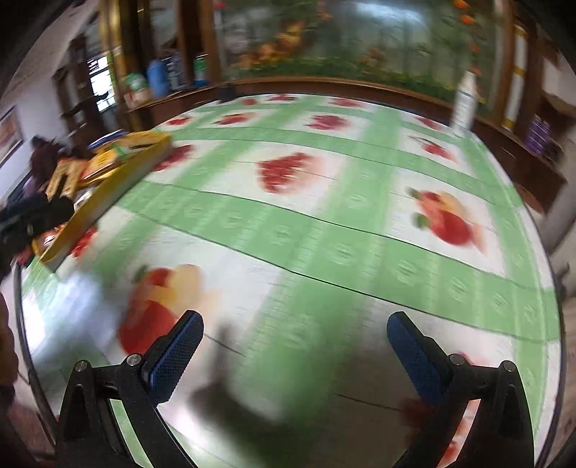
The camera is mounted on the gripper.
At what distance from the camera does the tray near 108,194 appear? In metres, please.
around 0.229 metres
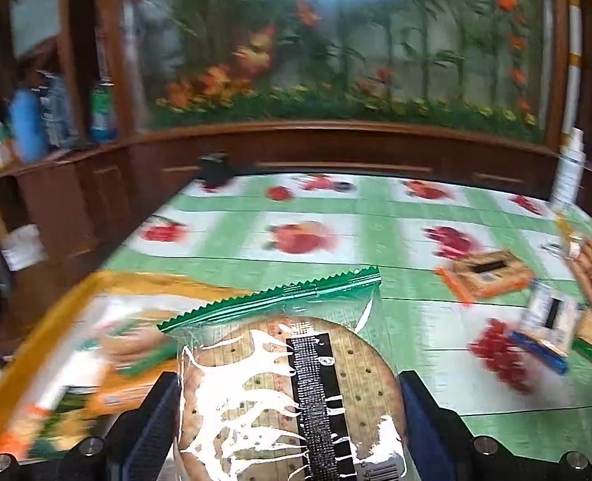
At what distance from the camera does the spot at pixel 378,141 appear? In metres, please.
around 1.149 metres
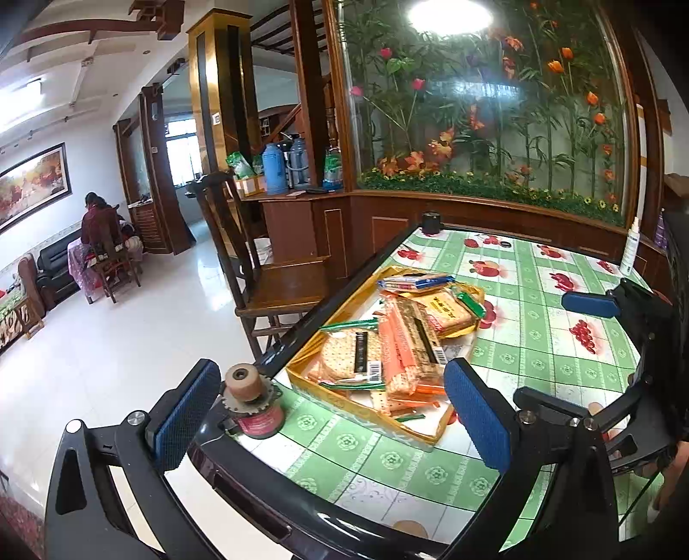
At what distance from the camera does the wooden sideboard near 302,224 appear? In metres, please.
around 1.516 metres
